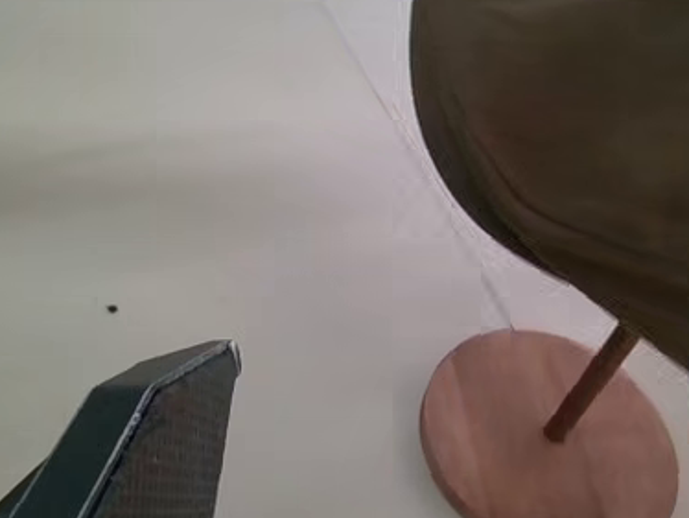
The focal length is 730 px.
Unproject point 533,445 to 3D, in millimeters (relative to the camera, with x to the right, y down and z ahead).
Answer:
(101, 99, 376)

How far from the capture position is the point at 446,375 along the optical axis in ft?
1.309

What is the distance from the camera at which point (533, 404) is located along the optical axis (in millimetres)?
396

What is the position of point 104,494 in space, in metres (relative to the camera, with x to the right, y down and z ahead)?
(-0.021, 0.021, 0.063)

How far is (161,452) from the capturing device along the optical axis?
0.075m

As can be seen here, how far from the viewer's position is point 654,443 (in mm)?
388

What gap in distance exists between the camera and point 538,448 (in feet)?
1.229

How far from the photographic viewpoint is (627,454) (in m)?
0.380

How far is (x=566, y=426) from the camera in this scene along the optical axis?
0.370 meters

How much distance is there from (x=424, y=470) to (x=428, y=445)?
1.3 centimetres

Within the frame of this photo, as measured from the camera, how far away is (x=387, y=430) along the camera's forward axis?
0.376m

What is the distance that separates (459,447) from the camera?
36.7cm

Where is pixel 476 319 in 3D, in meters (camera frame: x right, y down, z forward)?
(0.082, 0.038, 0.446)
